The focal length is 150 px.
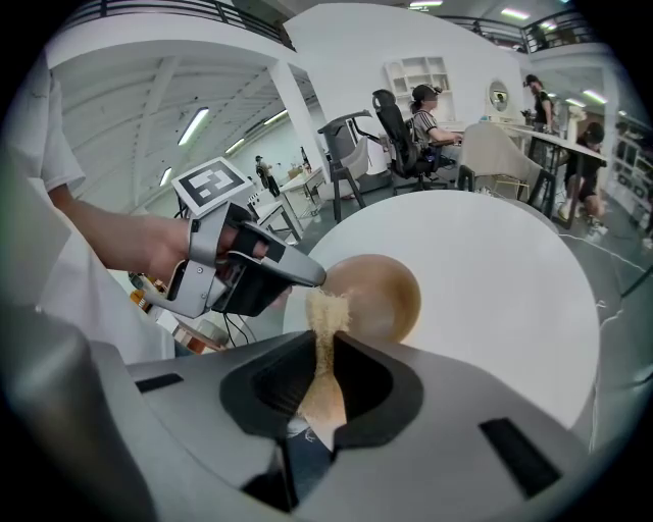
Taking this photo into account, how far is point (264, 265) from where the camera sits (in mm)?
129

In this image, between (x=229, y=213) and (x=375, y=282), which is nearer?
(x=229, y=213)

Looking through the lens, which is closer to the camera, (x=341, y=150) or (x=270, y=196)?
(x=341, y=150)

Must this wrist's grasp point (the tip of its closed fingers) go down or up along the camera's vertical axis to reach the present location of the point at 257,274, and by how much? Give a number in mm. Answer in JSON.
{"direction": "up", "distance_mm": 35}

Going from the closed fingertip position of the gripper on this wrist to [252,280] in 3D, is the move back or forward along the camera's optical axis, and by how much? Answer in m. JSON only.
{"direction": "forward", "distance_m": 0.045}

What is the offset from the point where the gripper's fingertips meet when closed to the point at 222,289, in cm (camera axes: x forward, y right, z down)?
(0.5, -7.9, -2.7)

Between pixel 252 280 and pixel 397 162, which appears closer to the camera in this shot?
pixel 252 280

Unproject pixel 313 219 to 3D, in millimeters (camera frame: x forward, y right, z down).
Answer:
(2028, -185, -506)

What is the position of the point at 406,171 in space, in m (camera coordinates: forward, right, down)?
(1.254, 0.745, -0.809)

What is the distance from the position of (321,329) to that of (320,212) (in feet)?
6.984

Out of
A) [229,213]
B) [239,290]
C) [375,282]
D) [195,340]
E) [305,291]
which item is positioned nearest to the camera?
[229,213]

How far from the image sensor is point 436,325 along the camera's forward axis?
0.147 metres

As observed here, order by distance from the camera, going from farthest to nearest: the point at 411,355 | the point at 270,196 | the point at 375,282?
the point at 270,196 > the point at 375,282 > the point at 411,355

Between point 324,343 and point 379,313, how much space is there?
0.308 feet

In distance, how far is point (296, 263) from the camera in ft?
0.463

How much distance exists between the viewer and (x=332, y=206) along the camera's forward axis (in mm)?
2108

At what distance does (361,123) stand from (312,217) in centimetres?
137.3

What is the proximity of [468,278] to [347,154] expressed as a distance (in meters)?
2.061

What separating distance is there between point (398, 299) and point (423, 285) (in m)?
0.059

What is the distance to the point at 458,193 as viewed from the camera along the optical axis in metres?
0.279

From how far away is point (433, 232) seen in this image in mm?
241

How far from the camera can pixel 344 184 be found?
115.6cm

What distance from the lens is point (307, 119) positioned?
5.927ft

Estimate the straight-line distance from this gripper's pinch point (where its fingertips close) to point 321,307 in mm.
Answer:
17

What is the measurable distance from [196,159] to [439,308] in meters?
6.563

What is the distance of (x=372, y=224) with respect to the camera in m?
0.316

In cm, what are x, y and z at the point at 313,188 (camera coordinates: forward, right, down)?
(211.9, -20.0, -100.5)
